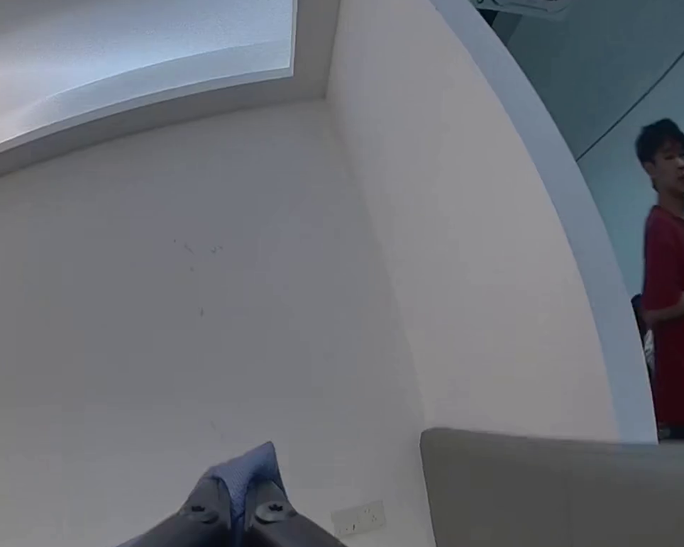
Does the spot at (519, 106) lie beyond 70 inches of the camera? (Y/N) N
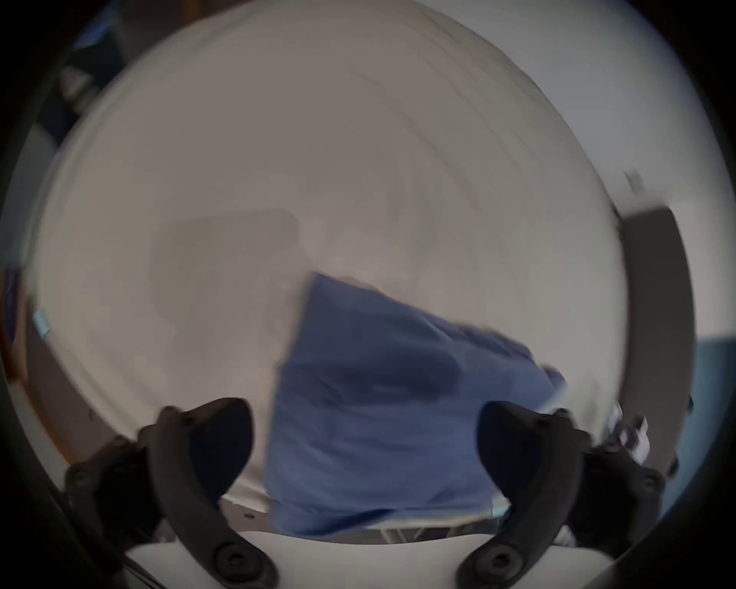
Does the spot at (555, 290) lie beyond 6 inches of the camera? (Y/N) Y
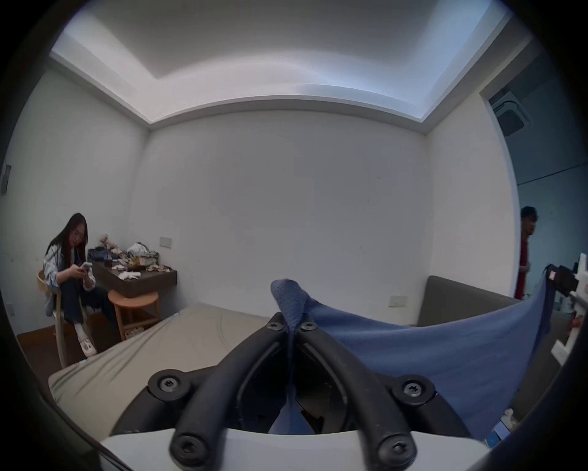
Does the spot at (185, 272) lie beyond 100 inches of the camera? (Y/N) N
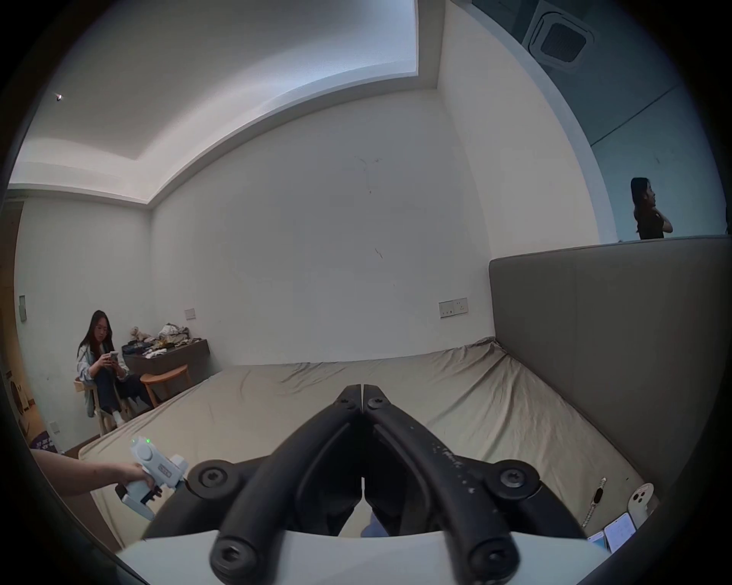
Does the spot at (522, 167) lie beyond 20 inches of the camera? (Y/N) Y
